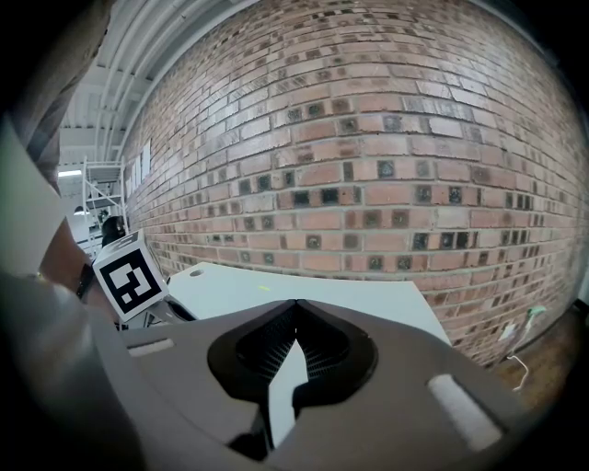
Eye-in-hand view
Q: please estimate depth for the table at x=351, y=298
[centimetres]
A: 28.5
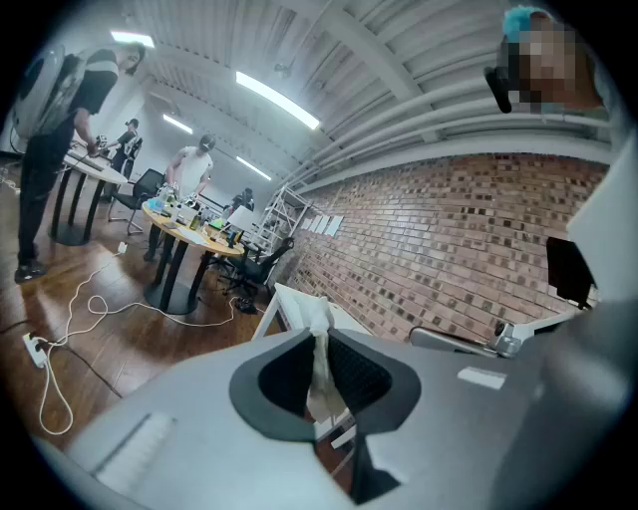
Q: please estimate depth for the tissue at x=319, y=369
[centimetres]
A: 9.5
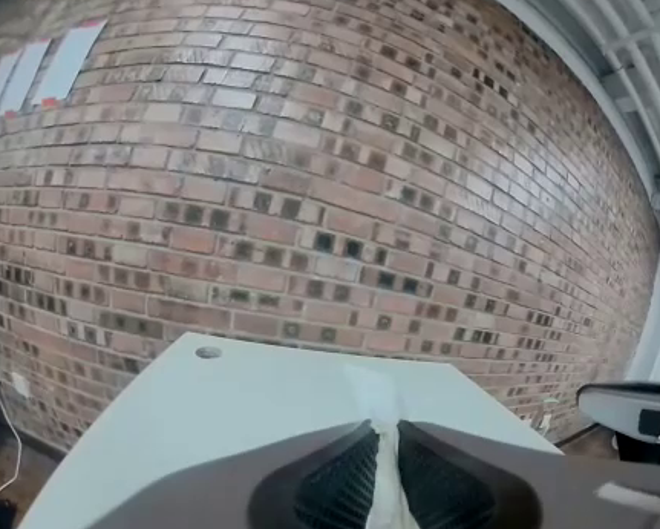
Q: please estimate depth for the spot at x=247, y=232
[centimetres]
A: 57.0
